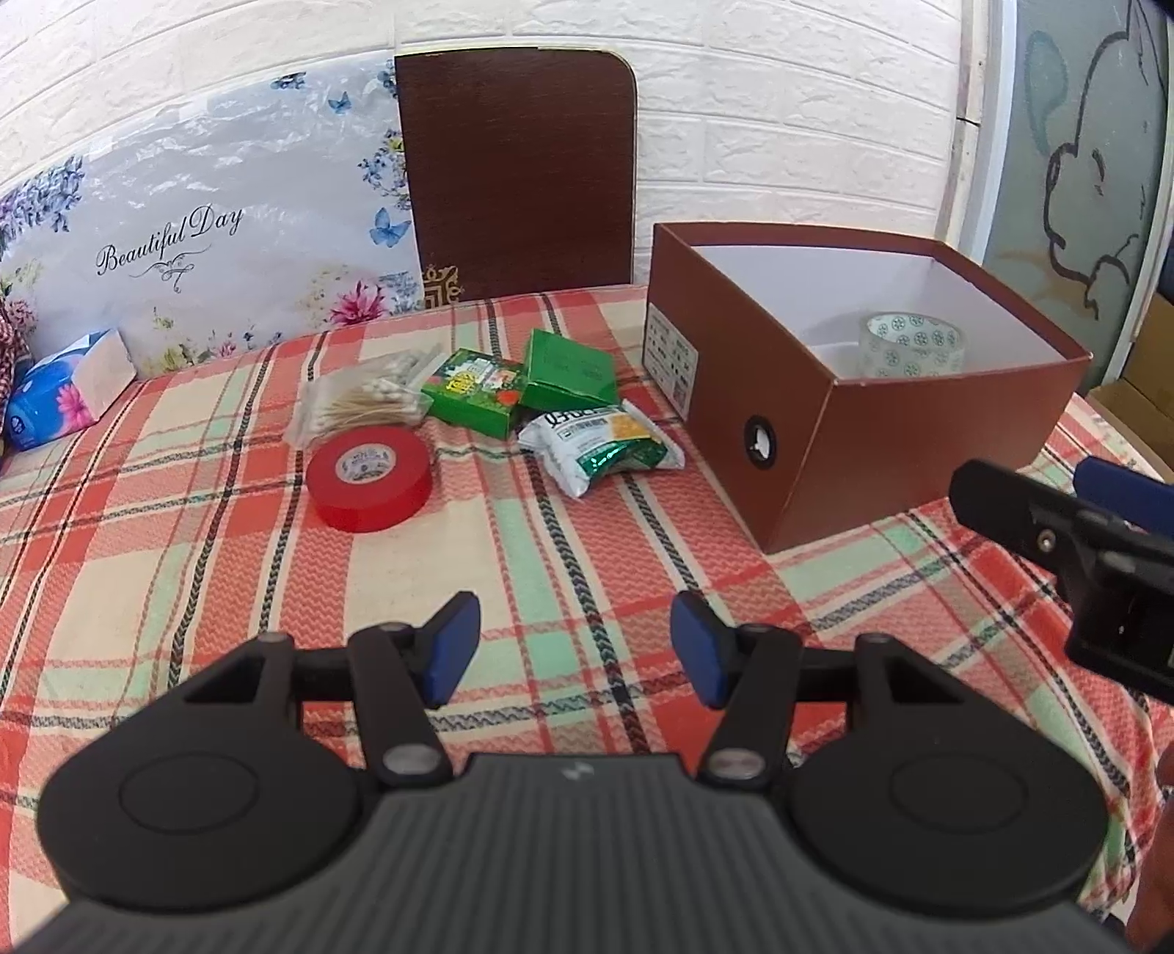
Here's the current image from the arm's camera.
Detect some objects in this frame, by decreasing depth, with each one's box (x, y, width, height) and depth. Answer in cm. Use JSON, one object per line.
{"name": "dark brown wooden board", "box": [395, 48, 241, 256], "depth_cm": 42.6}
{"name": "floral plastic sheet", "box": [0, 54, 423, 322], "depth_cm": 38.3}
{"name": "green small box", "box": [421, 349, 104, 90], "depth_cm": 33.2}
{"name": "green small box", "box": [520, 329, 99, 83], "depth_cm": 33.2}
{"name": "red tape roll", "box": [306, 426, 127, 107], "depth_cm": 28.1}
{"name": "green white snack packet", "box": [519, 400, 166, 98], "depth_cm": 27.7}
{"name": "brown box", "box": [643, 223, 447, 330], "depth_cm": 23.6}

